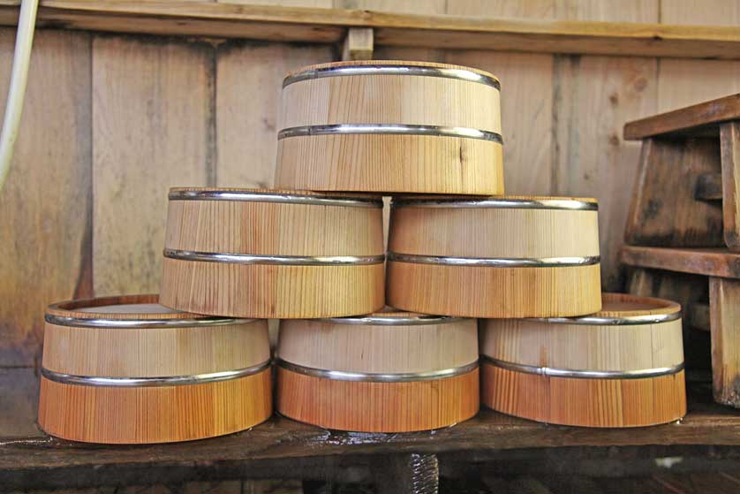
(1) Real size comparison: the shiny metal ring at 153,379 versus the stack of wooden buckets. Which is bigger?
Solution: The stack of wooden buckets
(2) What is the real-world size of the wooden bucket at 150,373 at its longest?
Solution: 23.2 centimeters
